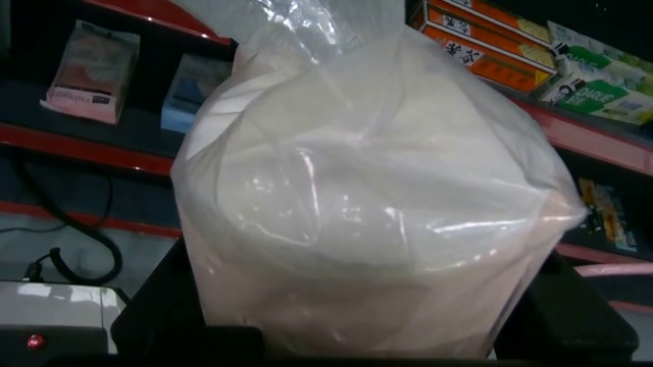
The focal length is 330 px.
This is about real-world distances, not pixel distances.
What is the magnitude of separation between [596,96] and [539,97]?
0.08m

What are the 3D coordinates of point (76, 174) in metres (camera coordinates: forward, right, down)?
(0.935, -0.686, -0.030)

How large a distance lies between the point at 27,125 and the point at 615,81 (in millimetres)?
940

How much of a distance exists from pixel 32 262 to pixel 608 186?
1.74m

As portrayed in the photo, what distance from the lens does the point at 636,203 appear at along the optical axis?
3.645ft

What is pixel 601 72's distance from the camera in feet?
1.43

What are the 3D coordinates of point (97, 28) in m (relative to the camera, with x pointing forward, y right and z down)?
(0.689, -0.463, -0.324)

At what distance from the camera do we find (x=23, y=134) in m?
0.62

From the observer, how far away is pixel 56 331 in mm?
781

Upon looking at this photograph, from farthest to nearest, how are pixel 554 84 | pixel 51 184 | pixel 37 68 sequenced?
1. pixel 51 184
2. pixel 37 68
3. pixel 554 84

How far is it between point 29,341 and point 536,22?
1153mm

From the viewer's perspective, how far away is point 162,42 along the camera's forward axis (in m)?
0.73

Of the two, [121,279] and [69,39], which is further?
[121,279]

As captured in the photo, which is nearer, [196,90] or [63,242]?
[196,90]

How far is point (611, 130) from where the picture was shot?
49.1 cm

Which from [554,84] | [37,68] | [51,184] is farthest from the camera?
[51,184]

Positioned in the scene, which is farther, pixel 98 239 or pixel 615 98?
pixel 98 239

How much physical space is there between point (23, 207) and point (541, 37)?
1202mm

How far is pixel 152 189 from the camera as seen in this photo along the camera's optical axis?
39.08 inches

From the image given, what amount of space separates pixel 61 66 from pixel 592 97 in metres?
0.89

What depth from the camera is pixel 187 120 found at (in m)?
0.69

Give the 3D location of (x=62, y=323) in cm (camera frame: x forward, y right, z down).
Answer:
(80.2, -61.7, 32.8)

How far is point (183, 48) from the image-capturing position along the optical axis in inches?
29.10
